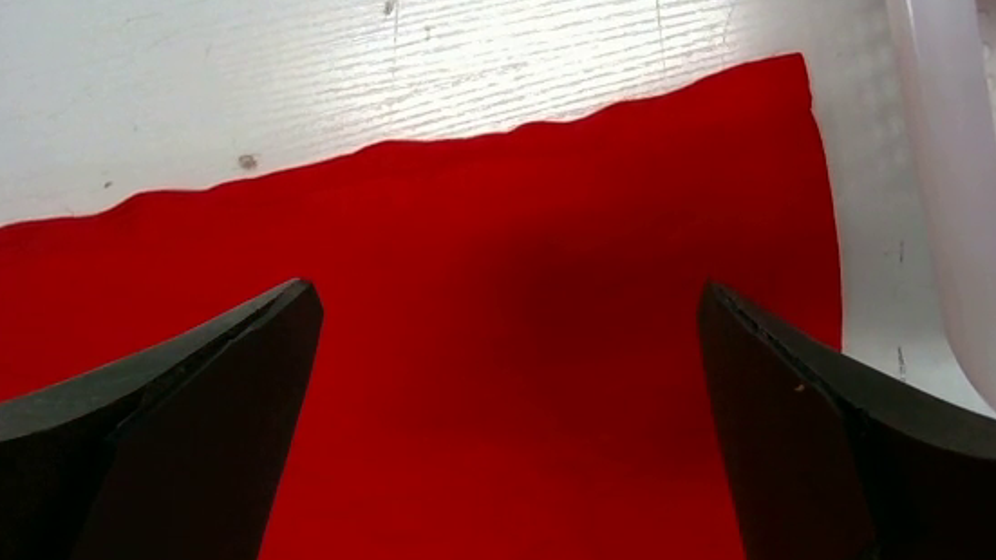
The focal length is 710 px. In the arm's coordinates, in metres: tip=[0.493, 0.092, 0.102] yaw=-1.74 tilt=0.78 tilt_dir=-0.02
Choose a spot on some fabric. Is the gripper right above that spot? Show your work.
Fabric: at (503, 477)
Going straight down, the gripper lands at: (557, 243)
Gap right in the picture ~ -0.018 m
Gap up in the picture ~ -0.084 m
Picture right, in the arm's axes = (cos(yaw), sin(yaw)) = (cos(-1.74), sin(-1.74)) = (-0.168, -0.986)
Picture up, in the arm's axes = (-sin(yaw), cos(yaw)) = (0.986, -0.168)
Move = gap right * picture right + gap up * picture up = -0.018 * (-0.168, -0.986) + (-0.084) * (0.986, -0.168) = (-0.080, 0.032) m
New position = tip + move = (0.493, 0.092) + (-0.080, 0.032) = (0.413, 0.124) m
Distance to move = sqrt((-0.080)**2 + 0.032**2) = 0.086 m
Lined up (within 0.02 m)? 0.086 >= 0.02, so no
